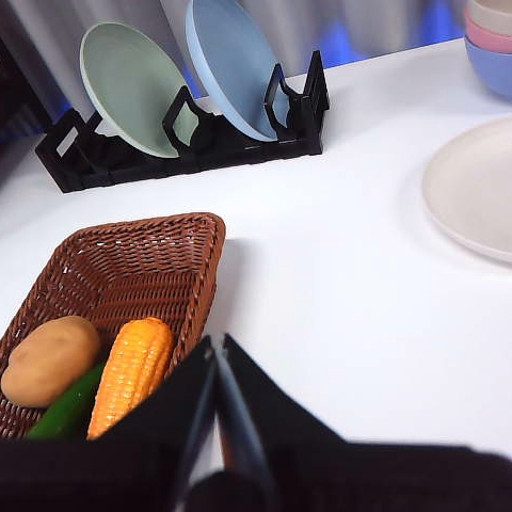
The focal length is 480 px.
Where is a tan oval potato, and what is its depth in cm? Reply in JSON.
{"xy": [61, 349], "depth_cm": 40.4}
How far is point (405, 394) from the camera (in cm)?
35.2
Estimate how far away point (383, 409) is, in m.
0.35
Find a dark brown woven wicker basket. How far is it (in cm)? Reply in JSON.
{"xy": [113, 274], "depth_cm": 53.6}
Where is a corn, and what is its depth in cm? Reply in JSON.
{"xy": [137, 365], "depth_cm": 36.2}
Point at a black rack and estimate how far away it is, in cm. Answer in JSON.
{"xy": [96, 160], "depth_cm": 73.0}
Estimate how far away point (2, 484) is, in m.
0.05
